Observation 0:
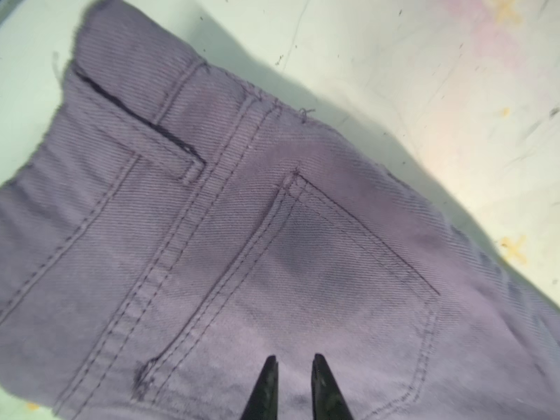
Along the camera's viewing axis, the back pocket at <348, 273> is 0.13 meters out.
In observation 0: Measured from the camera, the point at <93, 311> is 0.12 meters away.
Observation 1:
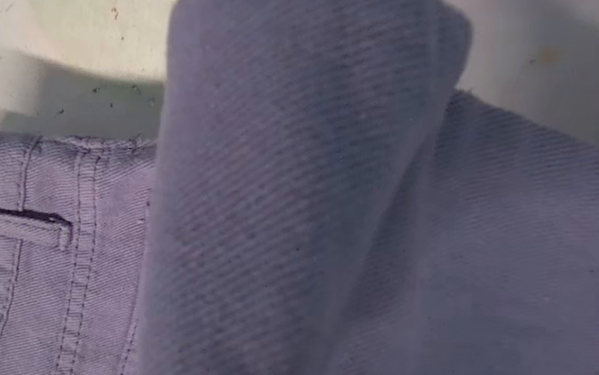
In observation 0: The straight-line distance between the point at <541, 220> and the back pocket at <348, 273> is 0.14 meters.
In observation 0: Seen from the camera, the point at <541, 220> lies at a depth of 0.14 meters.
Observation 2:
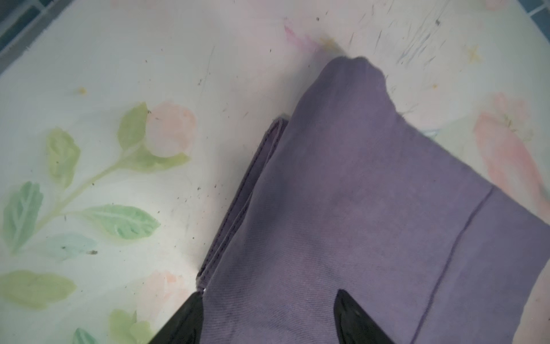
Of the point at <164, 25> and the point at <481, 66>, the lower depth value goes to the point at <164, 25>.
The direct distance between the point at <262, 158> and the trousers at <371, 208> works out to 0.10 meters.
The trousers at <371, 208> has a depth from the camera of 0.16 meters.
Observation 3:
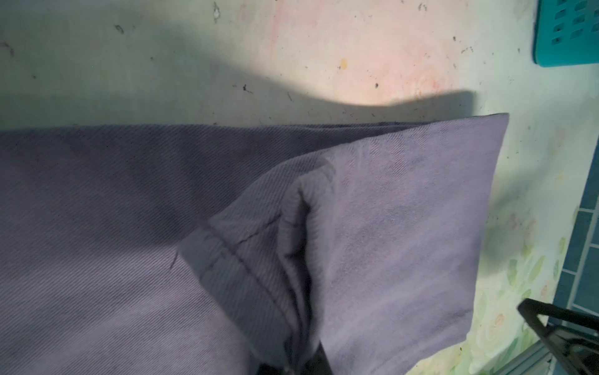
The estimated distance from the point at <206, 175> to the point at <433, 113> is 0.19 meters.
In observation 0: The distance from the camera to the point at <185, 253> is 0.12 meters.
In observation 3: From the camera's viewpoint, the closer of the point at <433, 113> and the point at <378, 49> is the point at <378, 49>.
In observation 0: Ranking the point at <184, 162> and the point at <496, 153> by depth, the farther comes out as the point at <496, 153>.
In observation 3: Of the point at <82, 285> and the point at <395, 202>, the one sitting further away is the point at <395, 202>.
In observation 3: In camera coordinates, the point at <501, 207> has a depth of 0.27 meters.
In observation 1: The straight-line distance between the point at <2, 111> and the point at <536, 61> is 0.24 meters.
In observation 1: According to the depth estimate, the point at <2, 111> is 0.24 meters from the camera.
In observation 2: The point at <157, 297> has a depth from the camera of 0.16 meters.
